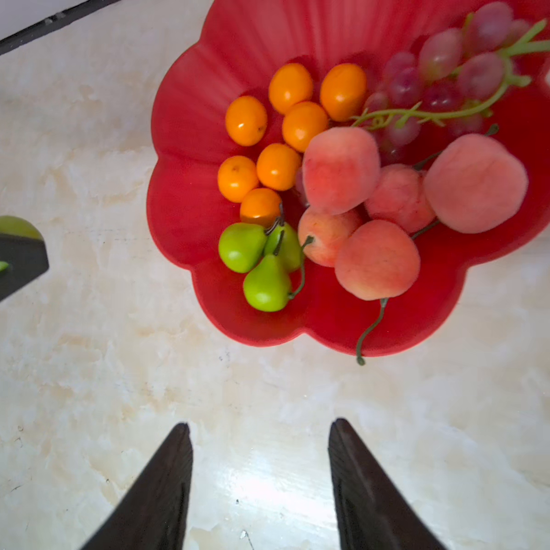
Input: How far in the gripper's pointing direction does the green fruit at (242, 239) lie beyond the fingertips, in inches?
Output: About 5.0 in
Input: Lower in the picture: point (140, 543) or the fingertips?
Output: Point (140, 543)
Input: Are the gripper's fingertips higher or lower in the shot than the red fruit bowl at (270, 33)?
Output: Lower
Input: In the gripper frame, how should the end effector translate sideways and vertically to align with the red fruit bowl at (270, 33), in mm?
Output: Right by 10 mm, then up by 126 mm
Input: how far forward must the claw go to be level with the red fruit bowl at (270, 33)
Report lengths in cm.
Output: About 21.3 cm
